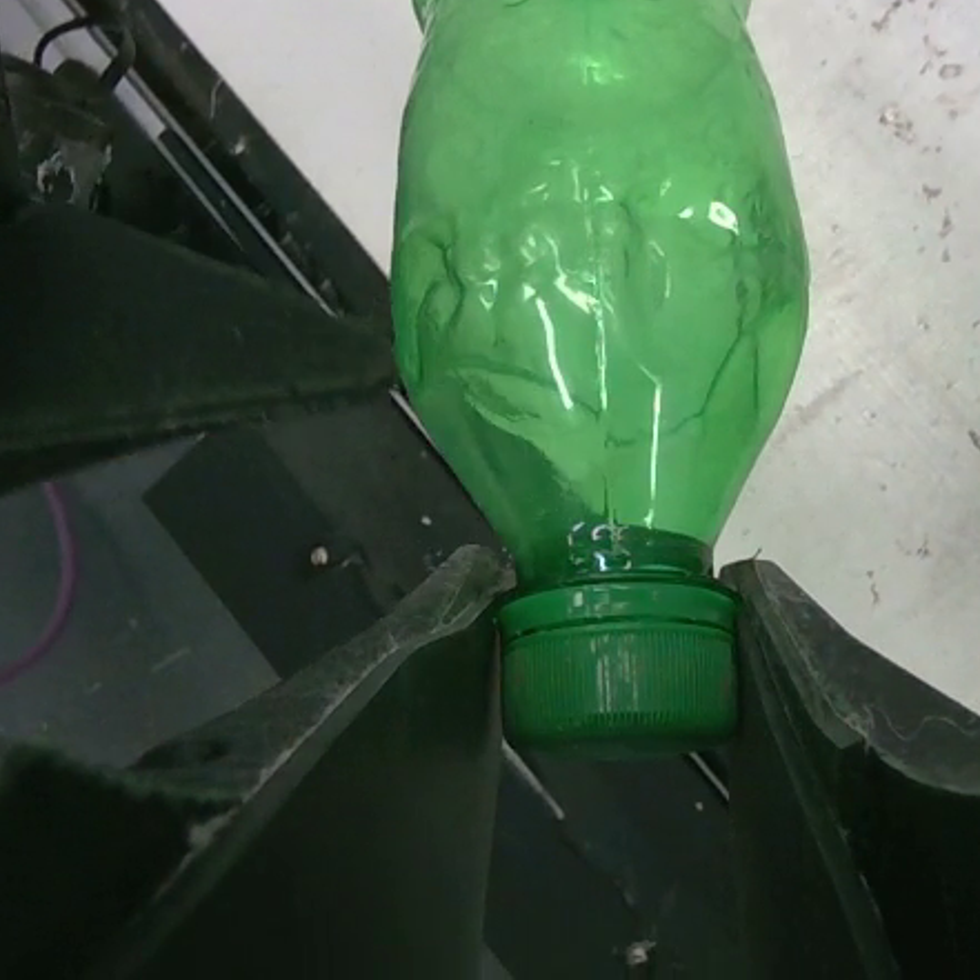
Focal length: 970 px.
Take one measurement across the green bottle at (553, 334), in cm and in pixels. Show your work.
Real span: about 5.4 cm
Edge pixels: (396, 334), (803, 334)
Apparent span = 803 - 396 = 407 px
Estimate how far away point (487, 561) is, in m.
0.132
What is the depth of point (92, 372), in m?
0.153
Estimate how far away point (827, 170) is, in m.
0.440
